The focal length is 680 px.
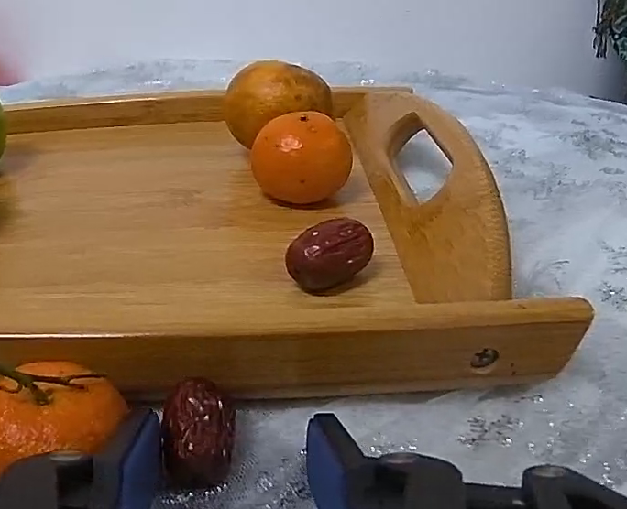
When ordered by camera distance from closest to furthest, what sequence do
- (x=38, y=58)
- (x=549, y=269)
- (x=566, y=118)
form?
(x=549, y=269), (x=566, y=118), (x=38, y=58)

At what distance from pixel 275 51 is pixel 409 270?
576mm

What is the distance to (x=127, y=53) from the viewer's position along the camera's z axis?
29.34 inches

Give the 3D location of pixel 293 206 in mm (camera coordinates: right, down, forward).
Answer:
(-8, -20, 287)

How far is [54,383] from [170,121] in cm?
26.9

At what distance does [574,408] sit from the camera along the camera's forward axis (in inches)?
7.40

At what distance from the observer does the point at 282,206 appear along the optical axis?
28.7cm

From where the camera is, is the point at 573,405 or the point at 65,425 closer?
the point at 65,425

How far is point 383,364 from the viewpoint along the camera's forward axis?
183 mm

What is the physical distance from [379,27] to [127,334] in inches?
25.80

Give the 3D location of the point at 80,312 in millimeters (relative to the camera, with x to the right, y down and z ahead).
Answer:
(-76, 19, 213)

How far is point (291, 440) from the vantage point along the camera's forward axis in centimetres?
17.8

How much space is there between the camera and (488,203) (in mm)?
224

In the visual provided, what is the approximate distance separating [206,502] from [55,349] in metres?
0.06

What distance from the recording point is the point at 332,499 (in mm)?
106

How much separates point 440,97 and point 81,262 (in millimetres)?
395

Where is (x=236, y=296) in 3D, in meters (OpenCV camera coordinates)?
(-0.025, 0.014, 0.224)

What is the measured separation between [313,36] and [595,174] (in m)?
0.46

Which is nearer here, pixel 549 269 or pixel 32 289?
pixel 32 289

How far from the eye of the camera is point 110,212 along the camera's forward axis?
28.2 cm

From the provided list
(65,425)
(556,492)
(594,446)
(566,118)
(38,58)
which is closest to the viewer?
(556,492)

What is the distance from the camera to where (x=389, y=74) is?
620mm

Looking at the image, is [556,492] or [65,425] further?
[65,425]
